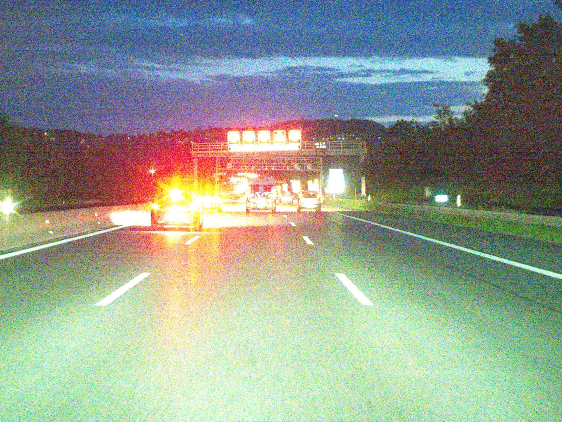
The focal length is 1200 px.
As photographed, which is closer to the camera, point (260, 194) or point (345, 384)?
point (345, 384)

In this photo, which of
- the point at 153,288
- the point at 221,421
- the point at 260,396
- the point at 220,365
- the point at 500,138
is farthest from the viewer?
the point at 500,138

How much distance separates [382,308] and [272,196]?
210ft

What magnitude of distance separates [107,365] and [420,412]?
3255mm

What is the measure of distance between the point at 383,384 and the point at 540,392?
4.01 ft

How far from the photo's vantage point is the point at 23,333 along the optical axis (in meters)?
12.5

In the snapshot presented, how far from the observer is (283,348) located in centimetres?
1149

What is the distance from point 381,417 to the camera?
8173 mm

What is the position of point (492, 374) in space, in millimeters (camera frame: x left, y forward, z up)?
(-1780, 10113, -1363)

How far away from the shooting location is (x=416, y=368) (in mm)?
10310

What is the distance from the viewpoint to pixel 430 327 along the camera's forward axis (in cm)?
1340

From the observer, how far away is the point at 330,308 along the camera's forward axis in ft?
50.1

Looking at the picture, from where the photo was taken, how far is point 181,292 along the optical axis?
17.6 metres

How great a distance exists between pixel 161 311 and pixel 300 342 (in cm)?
341

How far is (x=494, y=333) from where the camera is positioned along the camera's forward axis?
12.9m

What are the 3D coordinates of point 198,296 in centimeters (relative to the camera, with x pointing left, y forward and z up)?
(116, 1694, -119)

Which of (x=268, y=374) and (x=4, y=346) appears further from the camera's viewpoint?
(x=4, y=346)

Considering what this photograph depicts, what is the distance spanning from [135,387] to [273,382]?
112 centimetres

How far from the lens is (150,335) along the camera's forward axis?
12475 millimetres

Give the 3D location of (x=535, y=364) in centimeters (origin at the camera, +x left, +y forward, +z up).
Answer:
(-226, 1067, -135)

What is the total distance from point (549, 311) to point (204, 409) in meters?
8.21

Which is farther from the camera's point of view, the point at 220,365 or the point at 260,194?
the point at 260,194

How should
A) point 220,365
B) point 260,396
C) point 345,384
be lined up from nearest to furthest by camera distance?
point 260,396 → point 345,384 → point 220,365
